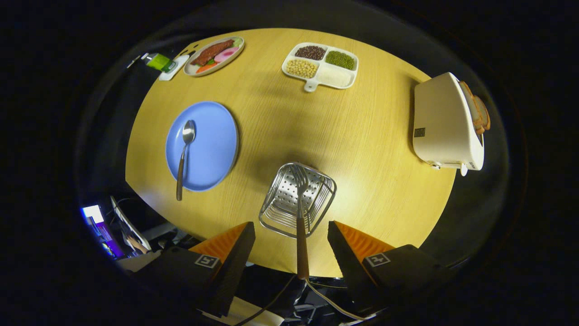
Query: Does point (212, 220) fall at a range of less than 21 centimeters from the camera?
Result: No
Query: Camera distance of the divided bean tray at (320, 65)?
Result: 24.2 centimeters
Query: Depth to the round blue plate at (217, 149), please.
Result: 27.2 centimeters
Query: Next, the distance between the round wooden table at (362, 149) and the divided bean tray at (320, 65).
Result: 22.6 centimeters
Query: The round wooden table at (362, 149) is how far from the camera?
Result: 26.1 centimeters
